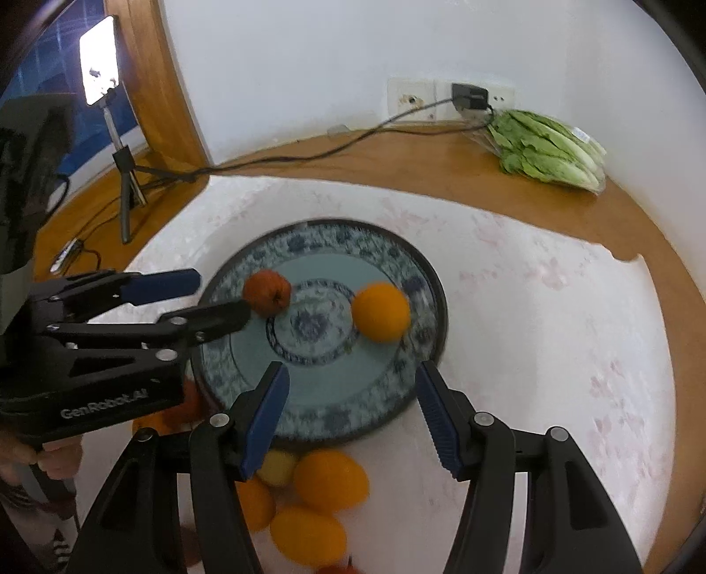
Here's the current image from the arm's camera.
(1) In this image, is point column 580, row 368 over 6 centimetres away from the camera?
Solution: yep
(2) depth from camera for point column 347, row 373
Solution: Approximately 15.9 centimetres.
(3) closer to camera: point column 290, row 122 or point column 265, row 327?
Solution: Pretty sure it's point column 265, row 327.
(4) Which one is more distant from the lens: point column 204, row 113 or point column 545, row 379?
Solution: Point column 204, row 113 sits farther back.
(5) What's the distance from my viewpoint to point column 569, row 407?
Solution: It's 12.5 centimetres away.
